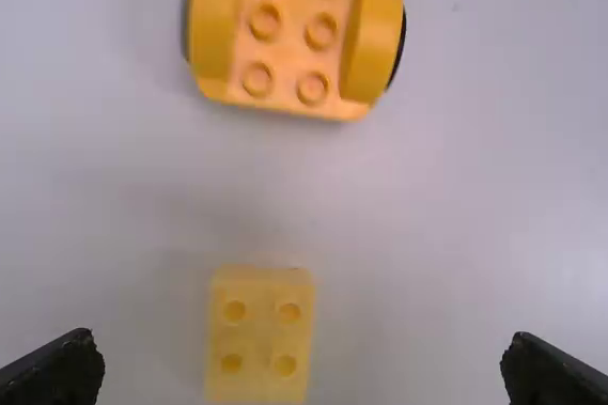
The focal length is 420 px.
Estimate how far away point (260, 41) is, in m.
0.117
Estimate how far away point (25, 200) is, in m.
0.136
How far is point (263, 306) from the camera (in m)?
0.127
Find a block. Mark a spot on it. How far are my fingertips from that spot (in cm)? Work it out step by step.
Where the fingertips would meet: pixel (300, 355), depth ≈ 9.5 cm
Block: pixel (262, 307), depth ≈ 12.7 cm
Forward = object depth - fingertip depth = 12.7 - 9.5 = 3.2 cm
Right of the fingertips ≈ -1.2 cm
Down from the fingertips ≈ -0.3 cm
Straight-line distance = sqrt(forward^2 + right^2 + down^2) = sqrt(3.2^2 + (-1.2)^2 + (-0.3)^2) = 3.4 cm
